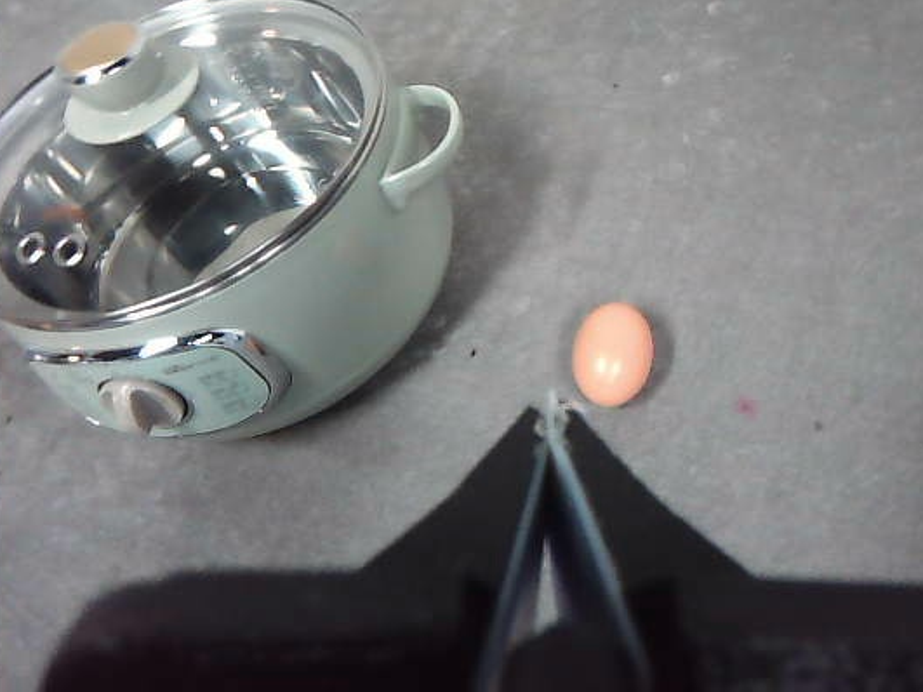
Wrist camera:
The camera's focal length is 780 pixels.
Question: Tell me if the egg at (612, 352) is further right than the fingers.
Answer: yes

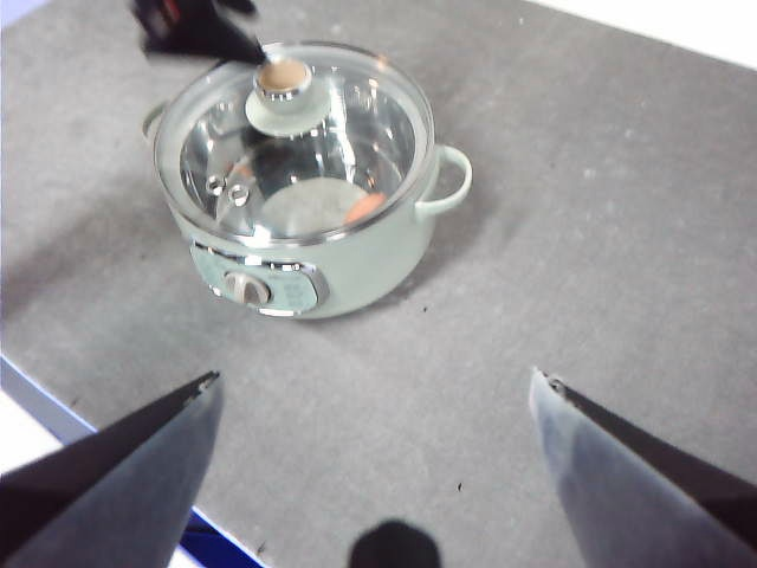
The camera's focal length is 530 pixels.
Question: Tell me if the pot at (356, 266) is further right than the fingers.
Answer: no

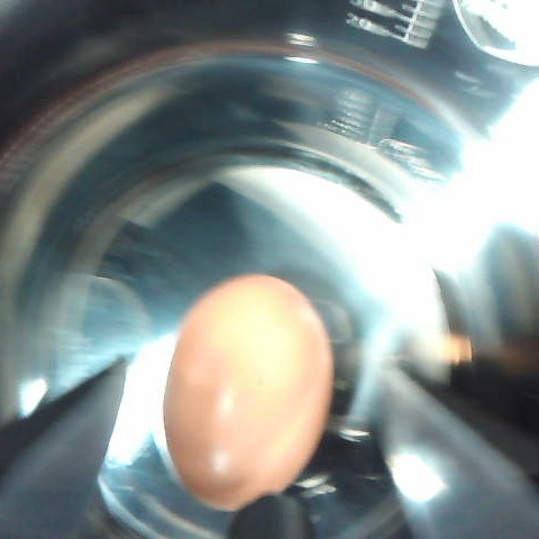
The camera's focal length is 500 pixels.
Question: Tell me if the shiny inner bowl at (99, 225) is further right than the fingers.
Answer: no

